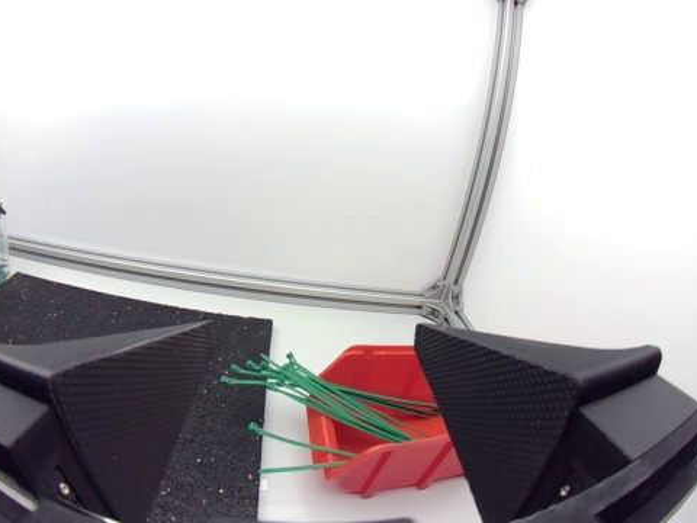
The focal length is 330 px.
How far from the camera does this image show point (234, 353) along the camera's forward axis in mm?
470

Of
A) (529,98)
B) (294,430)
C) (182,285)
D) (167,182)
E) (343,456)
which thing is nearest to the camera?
(343,456)

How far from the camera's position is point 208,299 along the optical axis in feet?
1.963

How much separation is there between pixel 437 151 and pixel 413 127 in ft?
0.234

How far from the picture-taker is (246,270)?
662 mm

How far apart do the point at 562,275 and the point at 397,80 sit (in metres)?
0.438

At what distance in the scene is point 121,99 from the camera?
0.470 metres

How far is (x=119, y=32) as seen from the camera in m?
0.406

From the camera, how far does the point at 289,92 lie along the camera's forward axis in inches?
20.72

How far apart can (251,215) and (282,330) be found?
0.228 m

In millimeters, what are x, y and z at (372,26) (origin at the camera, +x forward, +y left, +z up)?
(489, -53, 423)

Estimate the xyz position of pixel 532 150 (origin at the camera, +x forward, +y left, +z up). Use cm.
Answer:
(49.2, -32.7, 18.8)

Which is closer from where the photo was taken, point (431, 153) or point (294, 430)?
point (294, 430)

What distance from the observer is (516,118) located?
0.529 metres

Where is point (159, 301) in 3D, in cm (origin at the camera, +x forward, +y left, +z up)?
(55.3, 35.8, -8.1)

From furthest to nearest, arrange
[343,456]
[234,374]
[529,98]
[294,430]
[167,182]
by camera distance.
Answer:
[167,182] → [529,98] → [234,374] → [294,430] → [343,456]

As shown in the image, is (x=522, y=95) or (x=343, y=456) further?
(x=522, y=95)

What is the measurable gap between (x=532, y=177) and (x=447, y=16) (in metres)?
0.348

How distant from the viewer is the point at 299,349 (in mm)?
539

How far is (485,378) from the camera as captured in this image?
0.068 meters

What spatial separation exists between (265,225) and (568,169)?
0.552 m

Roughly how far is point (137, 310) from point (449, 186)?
0.645m

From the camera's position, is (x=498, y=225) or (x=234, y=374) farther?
(x=498, y=225)
